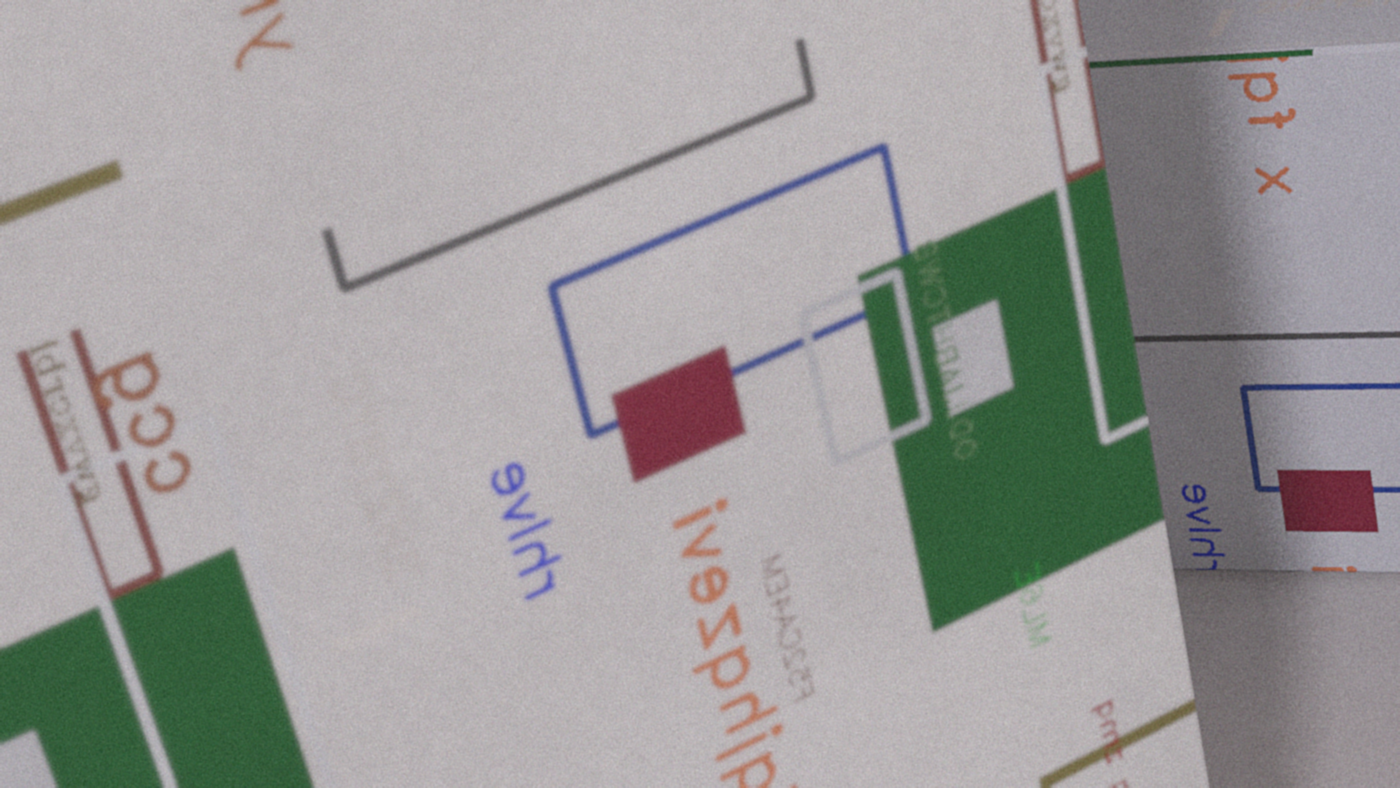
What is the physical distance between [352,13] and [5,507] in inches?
1.54

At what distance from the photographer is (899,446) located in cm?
22.3

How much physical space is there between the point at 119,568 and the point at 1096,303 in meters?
0.078

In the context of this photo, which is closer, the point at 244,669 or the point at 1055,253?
the point at 244,669

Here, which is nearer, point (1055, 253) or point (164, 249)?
point (164, 249)

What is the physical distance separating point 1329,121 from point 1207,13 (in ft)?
0.080

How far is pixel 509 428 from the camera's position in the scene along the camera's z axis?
207mm

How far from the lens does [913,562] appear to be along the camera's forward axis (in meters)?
0.227

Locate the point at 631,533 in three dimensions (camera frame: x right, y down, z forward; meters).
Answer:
(-0.005, 0.010, 0.214)

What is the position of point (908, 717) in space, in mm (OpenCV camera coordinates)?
(16, 25, 232)

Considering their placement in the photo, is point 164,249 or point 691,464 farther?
point 691,464

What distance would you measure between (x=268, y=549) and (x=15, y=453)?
0.064 feet

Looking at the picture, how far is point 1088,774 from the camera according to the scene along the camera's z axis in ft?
0.797

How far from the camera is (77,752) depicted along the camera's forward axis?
199mm

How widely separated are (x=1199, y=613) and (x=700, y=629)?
0.190m

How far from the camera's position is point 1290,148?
14.53 inches

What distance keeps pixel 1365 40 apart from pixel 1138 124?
0.101 feet

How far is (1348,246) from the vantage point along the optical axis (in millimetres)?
373

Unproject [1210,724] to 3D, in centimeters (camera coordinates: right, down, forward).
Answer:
(6.5, 4.2, 37.4)

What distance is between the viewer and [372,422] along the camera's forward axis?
0.661 feet

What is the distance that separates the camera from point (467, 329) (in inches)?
7.98
